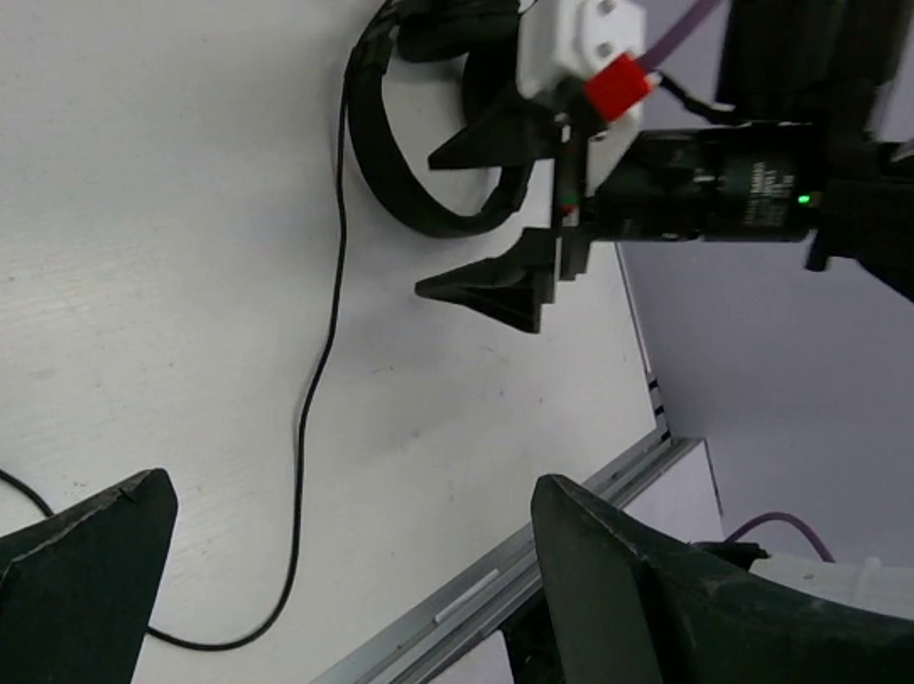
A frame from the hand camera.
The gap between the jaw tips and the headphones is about 39 cm.
